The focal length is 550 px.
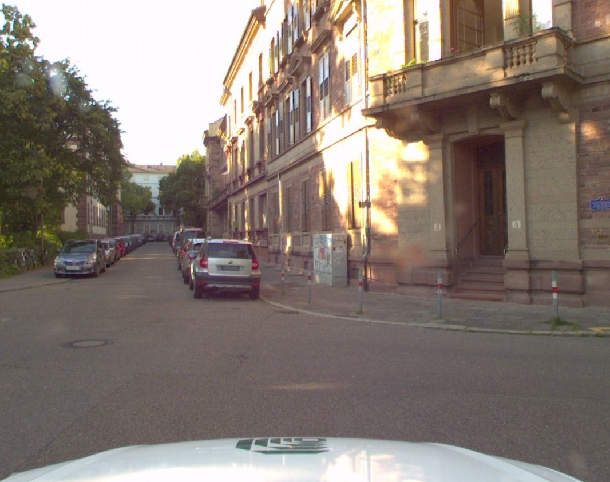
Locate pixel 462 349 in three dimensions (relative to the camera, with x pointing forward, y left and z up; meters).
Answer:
(7.76, -2.14, -1.45)

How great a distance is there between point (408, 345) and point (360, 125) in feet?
30.1

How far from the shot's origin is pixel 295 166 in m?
23.5

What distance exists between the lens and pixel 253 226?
34786 millimetres

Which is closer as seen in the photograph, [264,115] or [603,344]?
[603,344]

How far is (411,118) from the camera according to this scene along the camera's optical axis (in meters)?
13.4

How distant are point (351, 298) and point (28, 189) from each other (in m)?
23.3

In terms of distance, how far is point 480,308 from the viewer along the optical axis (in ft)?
39.9

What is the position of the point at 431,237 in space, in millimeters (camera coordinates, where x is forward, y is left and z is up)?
(14130, -3128, 86)

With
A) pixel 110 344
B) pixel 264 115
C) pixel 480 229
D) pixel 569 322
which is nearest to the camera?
pixel 110 344

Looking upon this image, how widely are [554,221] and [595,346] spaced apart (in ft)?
14.9

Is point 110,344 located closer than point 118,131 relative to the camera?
Yes

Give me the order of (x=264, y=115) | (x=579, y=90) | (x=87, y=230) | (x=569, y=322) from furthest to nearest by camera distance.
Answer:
(x=87, y=230)
(x=264, y=115)
(x=579, y=90)
(x=569, y=322)

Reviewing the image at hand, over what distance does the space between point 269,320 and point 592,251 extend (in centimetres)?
684

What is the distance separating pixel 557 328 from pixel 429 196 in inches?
201

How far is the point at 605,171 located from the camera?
11612mm

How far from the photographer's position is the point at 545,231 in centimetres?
1237

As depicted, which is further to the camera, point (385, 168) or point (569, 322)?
point (385, 168)

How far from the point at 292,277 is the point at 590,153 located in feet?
38.5

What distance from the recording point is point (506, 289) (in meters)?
13.1

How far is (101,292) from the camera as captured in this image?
16.4 meters

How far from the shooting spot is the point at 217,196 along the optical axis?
56.1m

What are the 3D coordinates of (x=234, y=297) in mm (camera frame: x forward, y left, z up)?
(15512, 1988, -1558)
